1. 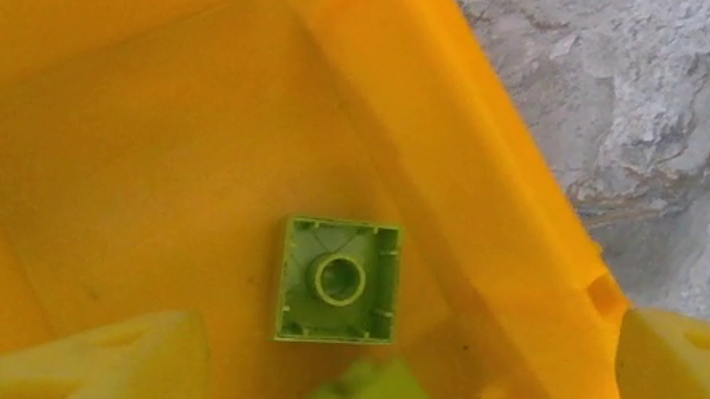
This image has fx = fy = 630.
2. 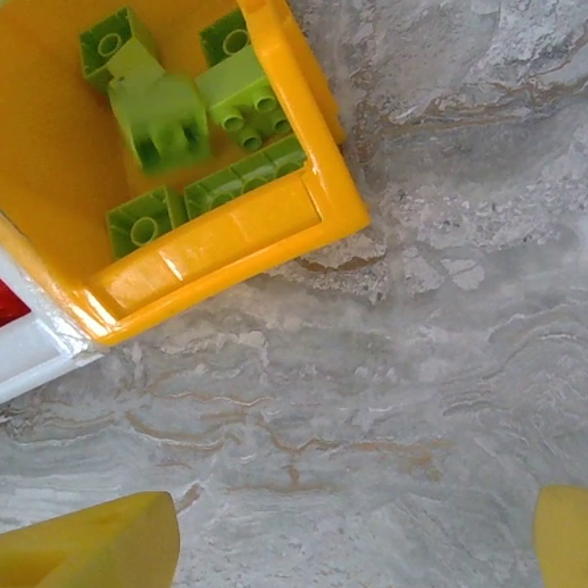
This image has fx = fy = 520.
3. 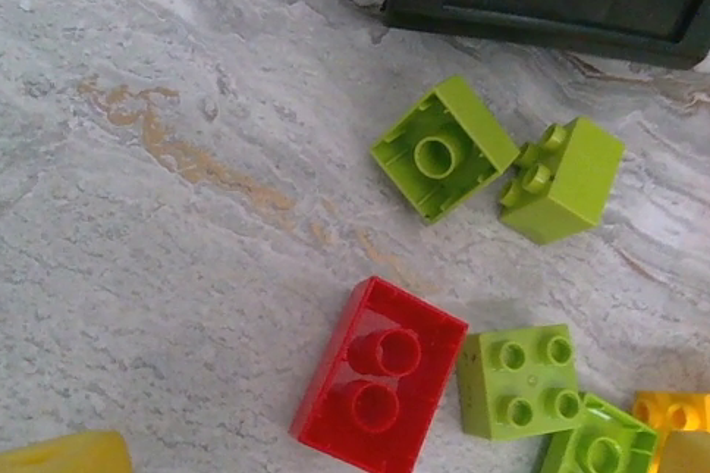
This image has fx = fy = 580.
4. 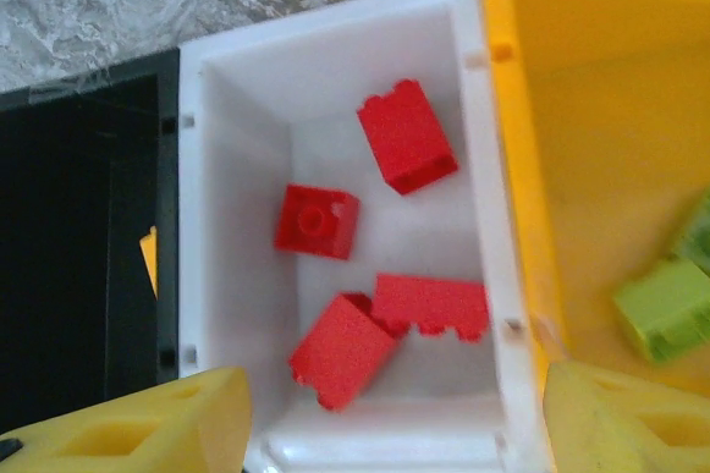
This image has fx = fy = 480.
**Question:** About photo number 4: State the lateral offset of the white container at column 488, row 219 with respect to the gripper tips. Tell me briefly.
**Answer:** Looks like 3 centimetres to the right.

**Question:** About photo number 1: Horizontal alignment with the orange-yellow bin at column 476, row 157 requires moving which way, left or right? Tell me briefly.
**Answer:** The orange-yellow bin at column 476, row 157? right.

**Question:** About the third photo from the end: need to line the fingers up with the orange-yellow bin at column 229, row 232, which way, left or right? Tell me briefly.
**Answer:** From what I can see, left.

